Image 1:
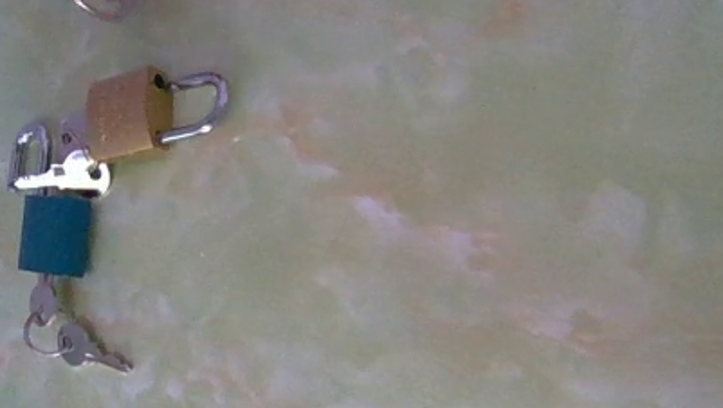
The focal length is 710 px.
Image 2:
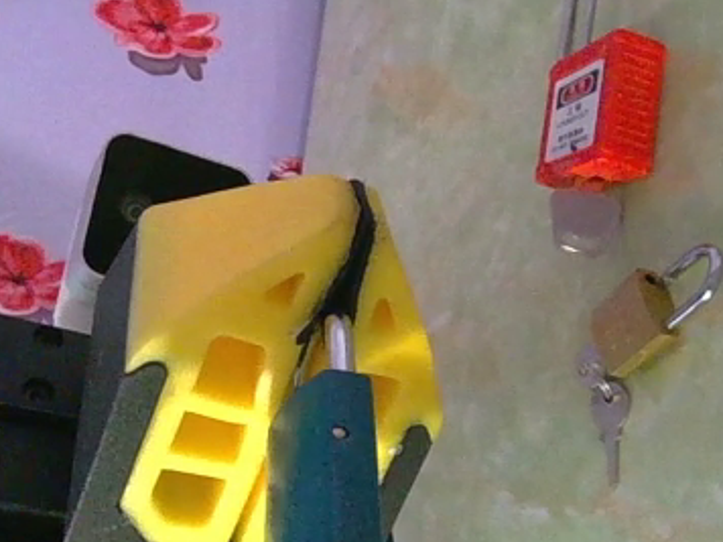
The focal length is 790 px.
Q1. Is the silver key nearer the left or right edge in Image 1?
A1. Left

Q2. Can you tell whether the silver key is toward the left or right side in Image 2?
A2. Right

